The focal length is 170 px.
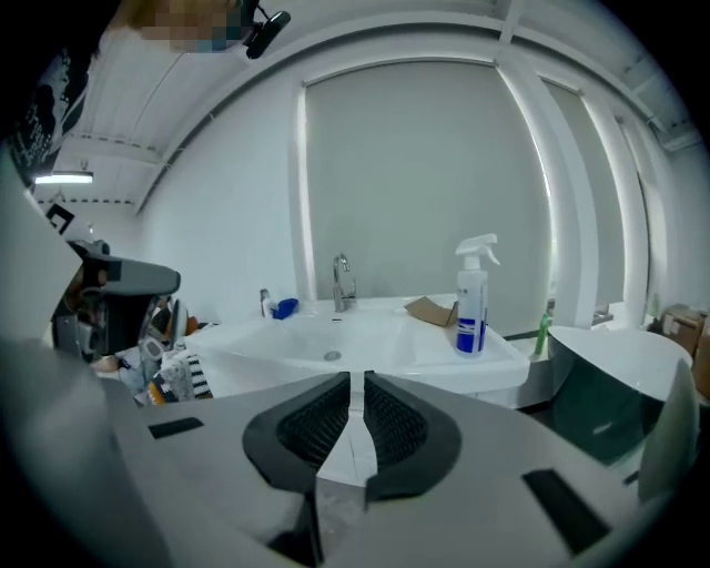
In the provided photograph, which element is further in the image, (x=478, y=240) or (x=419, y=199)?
(x=419, y=199)

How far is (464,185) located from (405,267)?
0.580m

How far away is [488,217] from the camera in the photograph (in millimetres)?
733

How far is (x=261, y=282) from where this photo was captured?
93.4 cm

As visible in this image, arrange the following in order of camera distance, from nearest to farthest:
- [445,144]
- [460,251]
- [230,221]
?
[460,251] → [445,144] → [230,221]

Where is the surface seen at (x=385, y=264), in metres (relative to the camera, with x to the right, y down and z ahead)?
(0.167, -0.135, 0.907)

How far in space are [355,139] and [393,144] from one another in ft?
0.785

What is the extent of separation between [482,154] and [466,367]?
114.8cm

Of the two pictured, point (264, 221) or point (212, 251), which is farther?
point (212, 251)

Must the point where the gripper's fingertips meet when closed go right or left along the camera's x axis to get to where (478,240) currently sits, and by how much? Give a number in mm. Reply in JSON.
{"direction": "right", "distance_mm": 241}

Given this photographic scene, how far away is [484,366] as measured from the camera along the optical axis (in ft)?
0.776

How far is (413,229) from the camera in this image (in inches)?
33.14

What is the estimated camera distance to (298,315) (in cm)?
78.7

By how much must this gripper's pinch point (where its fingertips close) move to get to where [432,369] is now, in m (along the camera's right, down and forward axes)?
(0.142, 0.090, 0.154)

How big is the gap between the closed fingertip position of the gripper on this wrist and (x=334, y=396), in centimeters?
2.3

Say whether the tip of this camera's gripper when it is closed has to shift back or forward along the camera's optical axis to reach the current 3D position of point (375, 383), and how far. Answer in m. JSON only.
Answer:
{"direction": "back", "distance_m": 0.018}

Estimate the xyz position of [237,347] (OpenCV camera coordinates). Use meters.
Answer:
(-0.363, 0.182, 0.436)

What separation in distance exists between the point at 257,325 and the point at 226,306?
2.168 feet

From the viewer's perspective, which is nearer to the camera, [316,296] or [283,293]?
[283,293]

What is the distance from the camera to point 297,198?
2.924 feet

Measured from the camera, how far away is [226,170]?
0.906 m

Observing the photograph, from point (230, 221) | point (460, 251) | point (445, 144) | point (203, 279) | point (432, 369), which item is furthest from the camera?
point (203, 279)

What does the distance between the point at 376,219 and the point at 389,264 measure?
10.46 inches

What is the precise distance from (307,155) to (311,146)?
7.1 cm

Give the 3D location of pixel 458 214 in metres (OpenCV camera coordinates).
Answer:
(0.560, -0.402, 0.772)

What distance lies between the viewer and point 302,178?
3.016 ft

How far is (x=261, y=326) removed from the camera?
0.670 meters
